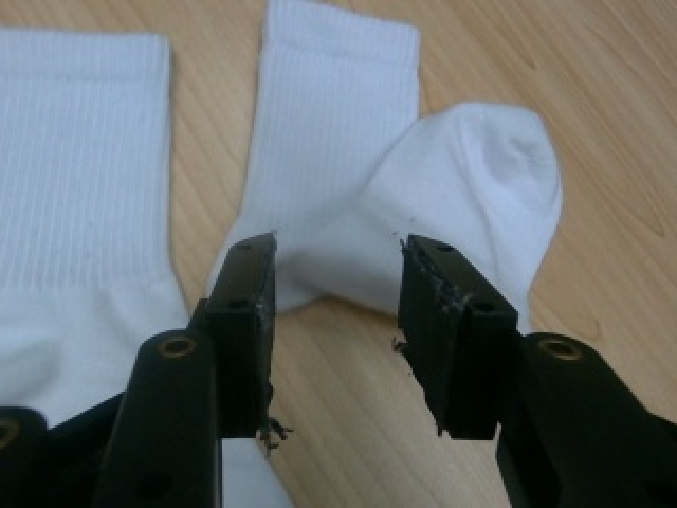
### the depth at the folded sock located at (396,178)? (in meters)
Roughly 0.188 m from the viewpoint.

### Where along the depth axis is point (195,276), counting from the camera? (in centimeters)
Close to 16.1 cm.

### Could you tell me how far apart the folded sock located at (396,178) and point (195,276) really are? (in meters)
0.088 m

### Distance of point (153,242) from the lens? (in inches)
It's about 6.2 in away.

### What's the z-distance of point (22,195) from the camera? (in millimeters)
It's about 148 mm away.

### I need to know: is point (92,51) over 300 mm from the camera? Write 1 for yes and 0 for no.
0

